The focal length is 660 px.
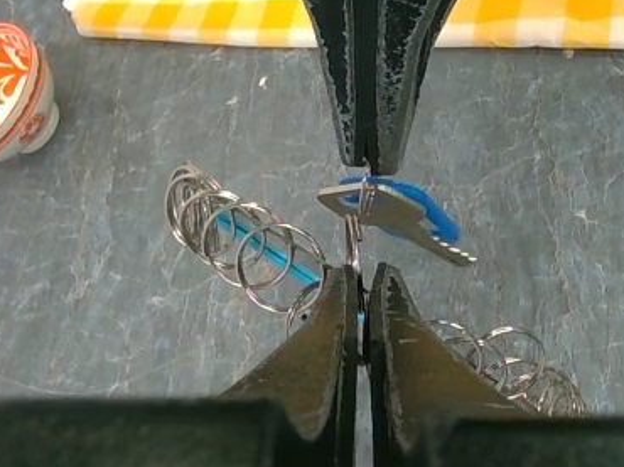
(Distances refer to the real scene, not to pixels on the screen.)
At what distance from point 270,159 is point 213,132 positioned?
0.180 feet

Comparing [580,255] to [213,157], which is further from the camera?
[213,157]

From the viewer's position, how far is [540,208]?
1.105ft

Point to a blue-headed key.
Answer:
(403, 208)

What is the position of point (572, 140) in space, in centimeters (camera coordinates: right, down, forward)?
(13.9, -4.9, 34.0)

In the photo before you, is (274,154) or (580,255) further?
(274,154)

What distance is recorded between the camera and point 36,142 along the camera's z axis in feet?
1.693

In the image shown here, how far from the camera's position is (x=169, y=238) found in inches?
17.54

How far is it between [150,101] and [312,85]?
0.441ft

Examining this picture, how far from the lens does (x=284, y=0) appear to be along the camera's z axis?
1.504 feet

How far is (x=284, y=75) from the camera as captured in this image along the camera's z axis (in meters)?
0.445

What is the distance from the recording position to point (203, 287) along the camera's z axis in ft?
1.377

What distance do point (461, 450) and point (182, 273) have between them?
0.407m

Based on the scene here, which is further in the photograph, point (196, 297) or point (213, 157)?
point (213, 157)

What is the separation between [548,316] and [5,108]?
448 millimetres

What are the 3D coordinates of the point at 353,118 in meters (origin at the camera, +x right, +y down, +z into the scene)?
(0.008, -0.022, 0.126)

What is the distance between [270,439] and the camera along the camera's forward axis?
0.037 meters

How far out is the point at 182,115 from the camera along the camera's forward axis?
0.476m

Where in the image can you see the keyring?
(245, 240)
